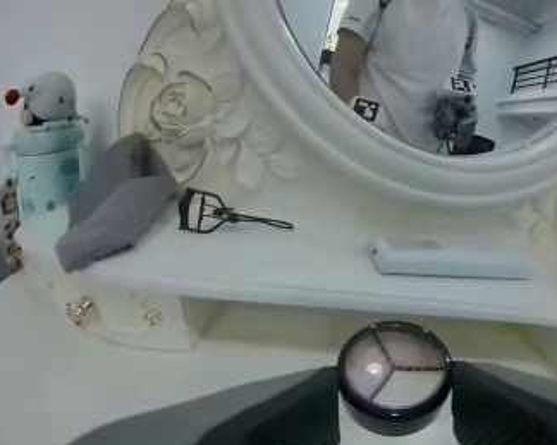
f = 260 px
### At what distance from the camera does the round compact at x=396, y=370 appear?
0.082 m from the camera.

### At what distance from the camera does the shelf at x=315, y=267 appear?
Around 0.199 m.

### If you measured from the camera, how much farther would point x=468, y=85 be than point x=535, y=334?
The gap is 0.315 m.

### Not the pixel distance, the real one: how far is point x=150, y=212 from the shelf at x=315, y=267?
That's roughly 0.144 m.

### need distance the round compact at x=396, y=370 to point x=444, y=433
0.143 m

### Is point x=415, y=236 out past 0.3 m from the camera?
nope

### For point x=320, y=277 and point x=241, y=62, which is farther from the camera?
Point x=241, y=62.

